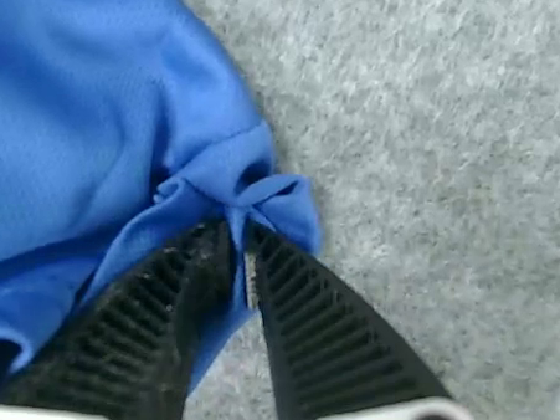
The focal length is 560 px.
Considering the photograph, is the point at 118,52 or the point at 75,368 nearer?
the point at 75,368

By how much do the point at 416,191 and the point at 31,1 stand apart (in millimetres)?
93

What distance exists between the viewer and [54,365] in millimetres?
89

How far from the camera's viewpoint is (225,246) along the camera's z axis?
12.5cm

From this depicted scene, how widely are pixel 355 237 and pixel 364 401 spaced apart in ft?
0.177

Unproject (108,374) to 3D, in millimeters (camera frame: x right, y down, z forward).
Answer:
(-27, 26, 90)

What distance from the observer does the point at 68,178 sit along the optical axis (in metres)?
0.120

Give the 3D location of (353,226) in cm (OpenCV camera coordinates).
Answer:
(1.7, 0.4, 13.4)

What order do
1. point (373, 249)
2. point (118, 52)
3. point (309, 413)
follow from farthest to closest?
point (373, 249)
point (118, 52)
point (309, 413)

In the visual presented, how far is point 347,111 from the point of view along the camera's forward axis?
12.3cm

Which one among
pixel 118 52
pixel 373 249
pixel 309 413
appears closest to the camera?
pixel 309 413

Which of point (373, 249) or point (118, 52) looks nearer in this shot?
point (118, 52)

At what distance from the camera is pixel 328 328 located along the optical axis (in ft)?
0.325

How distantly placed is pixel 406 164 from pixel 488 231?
0.027m

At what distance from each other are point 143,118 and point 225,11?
0.029 m

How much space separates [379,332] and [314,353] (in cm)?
1.2

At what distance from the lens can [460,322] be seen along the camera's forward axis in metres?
0.146

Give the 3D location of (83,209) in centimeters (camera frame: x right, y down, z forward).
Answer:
(-4.4, 0.0, 12.4)

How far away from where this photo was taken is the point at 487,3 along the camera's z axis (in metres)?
0.118

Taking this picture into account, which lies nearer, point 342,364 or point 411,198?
point 342,364

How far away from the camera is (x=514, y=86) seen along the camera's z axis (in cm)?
12.5

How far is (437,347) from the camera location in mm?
148

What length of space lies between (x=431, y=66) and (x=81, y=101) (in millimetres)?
76
